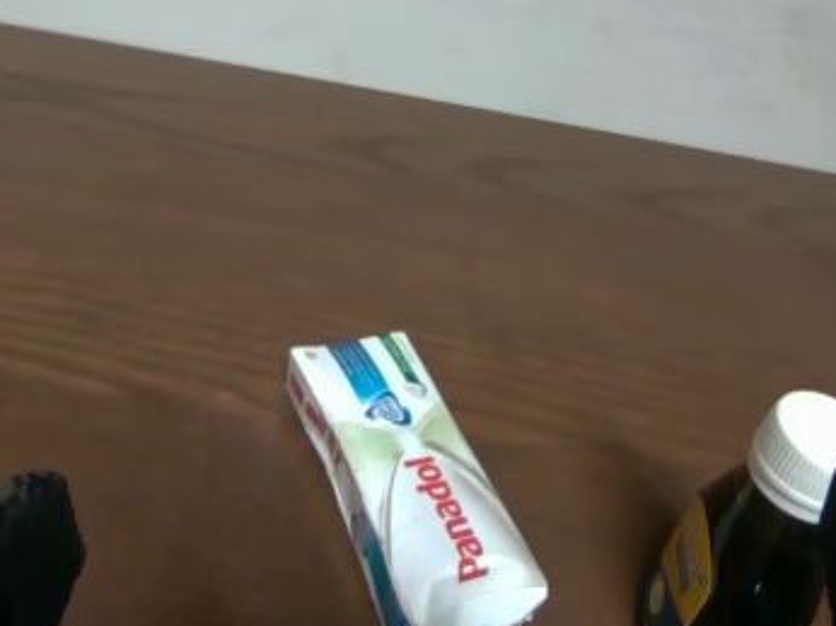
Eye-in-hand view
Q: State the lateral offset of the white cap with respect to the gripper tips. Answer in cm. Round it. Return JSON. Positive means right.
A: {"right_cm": 10}
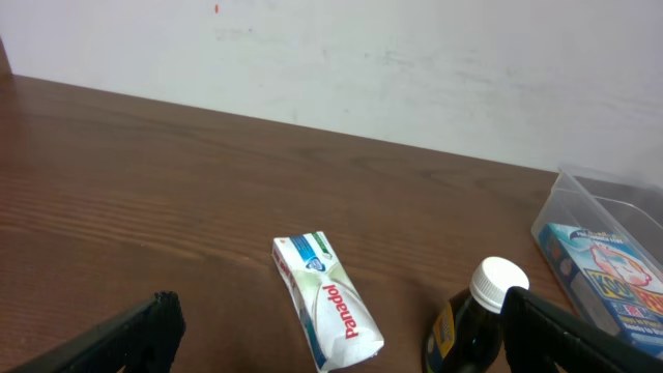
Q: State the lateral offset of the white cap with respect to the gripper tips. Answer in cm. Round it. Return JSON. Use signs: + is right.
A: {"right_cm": 10}
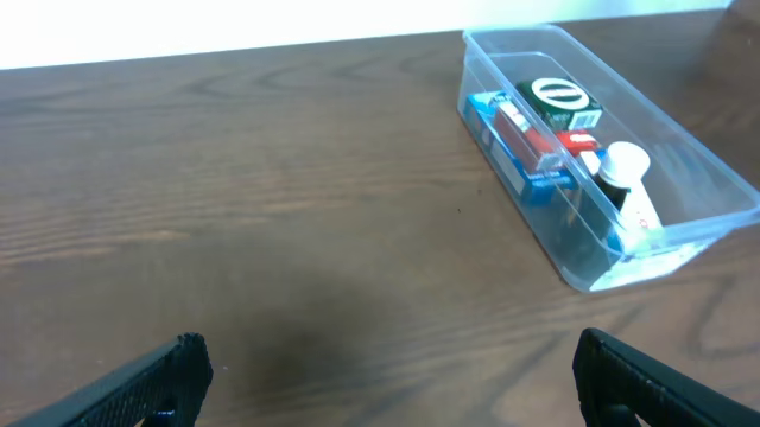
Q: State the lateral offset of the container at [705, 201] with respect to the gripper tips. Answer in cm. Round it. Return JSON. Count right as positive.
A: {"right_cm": 27}
